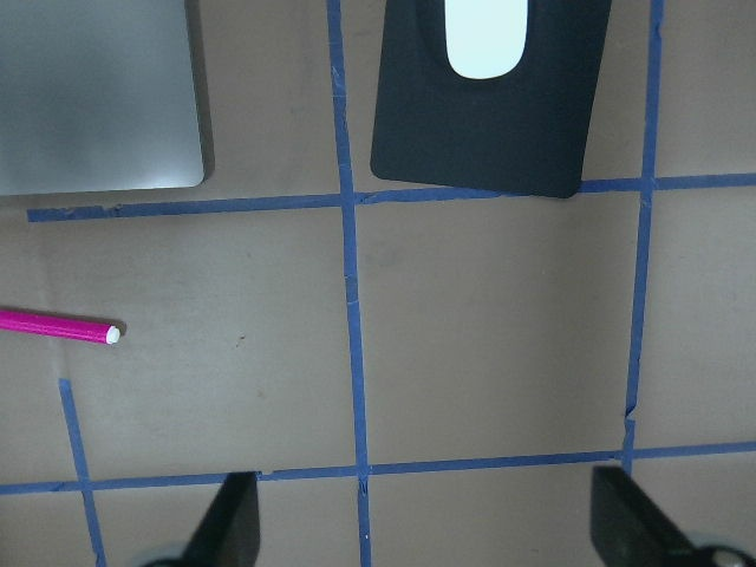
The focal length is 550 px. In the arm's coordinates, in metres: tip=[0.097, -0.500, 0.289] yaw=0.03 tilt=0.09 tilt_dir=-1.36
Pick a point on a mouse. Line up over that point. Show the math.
Mouse: at (487, 30)
Spot straight below the gripper: (390, 290)
Offset right in the picture ≈ 0.073 m
Offset up in the picture ≈ 0.196 m
Picture right, in the arm's axes = (cos(yaw), sin(yaw)) = (cos(0.03), sin(0.03)) = (1.000, 0.030)
Picture up, in the arm's axes = (-sin(yaw), cos(yaw)) = (-0.030, 1.000)
Move = offset right * picture right + offset up * picture up = 0.073 * (1.000, 0.030) + 0.196 * (-0.030, 1.000) = (0.067, 0.198) m
Target = tip + move = (0.097, -0.500) + (0.067, 0.198) = (0.164, -0.302) m
Distance to move = sqrt(0.067^2 + 0.198^2) = 0.209 m
Lined up to begin with (within 0.02 m)? 0.209 >= 0.02, so no
